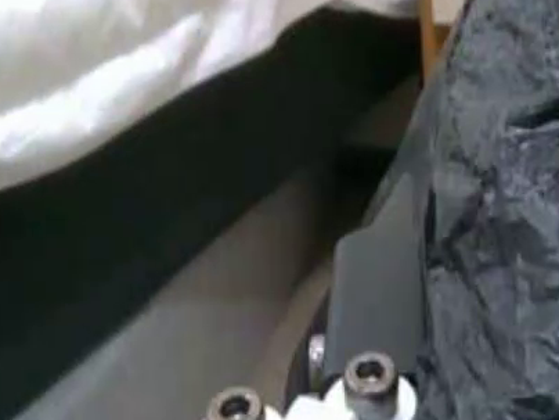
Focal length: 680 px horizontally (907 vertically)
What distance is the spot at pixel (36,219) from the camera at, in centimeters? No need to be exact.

42 centimeters.

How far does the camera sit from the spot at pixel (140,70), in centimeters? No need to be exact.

43 centimeters.

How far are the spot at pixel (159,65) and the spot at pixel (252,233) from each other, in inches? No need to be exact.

11 inches.

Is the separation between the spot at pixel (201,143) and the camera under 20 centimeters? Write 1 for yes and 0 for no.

0

